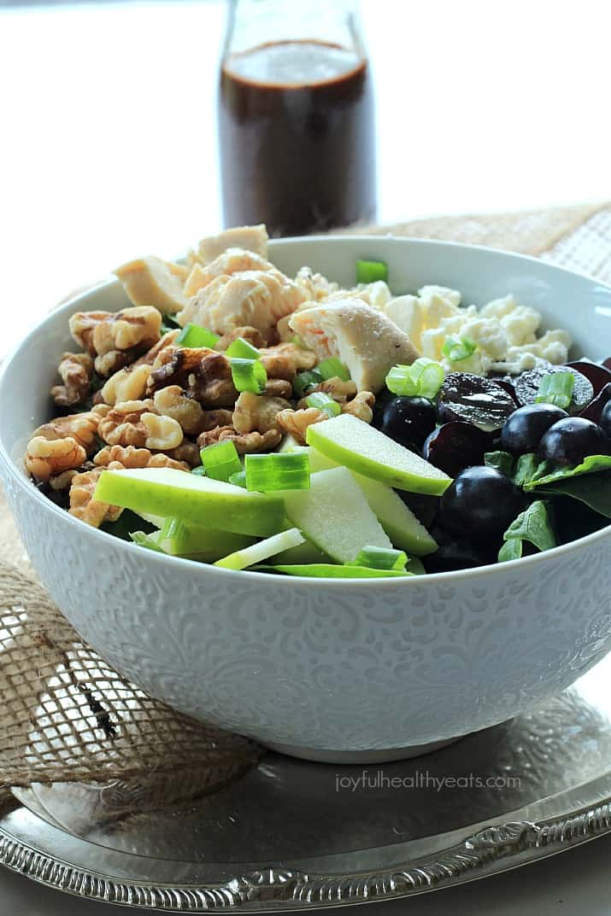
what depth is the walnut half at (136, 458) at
About 48.9 cm.
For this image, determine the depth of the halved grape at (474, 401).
About 50.2 cm.
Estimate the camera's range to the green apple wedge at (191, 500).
About 45.2 cm.
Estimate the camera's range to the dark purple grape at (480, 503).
About 45.7 cm.
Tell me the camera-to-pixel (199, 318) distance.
About 54.8 cm.
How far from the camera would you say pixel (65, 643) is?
About 52.2 cm.
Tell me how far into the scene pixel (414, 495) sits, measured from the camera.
About 47.6 cm.
